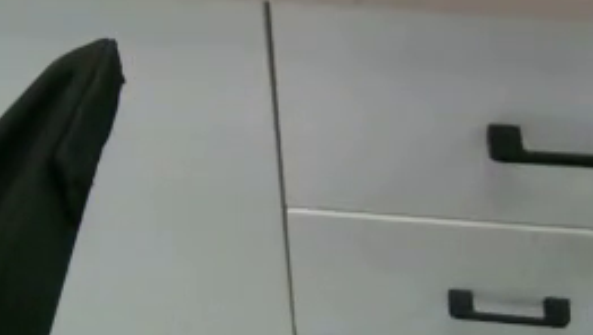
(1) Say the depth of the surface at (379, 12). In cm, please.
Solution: The surface at (379, 12) appears at a camera distance of 37.1 centimeters.
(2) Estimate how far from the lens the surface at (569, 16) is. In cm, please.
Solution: In this image, the depth of the surface at (569, 16) is roughly 34.1 centimeters.
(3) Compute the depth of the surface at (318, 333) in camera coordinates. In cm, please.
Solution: The depth of the surface at (318, 333) is 69.9 centimeters.
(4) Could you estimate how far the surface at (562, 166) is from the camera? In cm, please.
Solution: From the lens, the surface at (562, 166) is about 46.2 centimeters away.
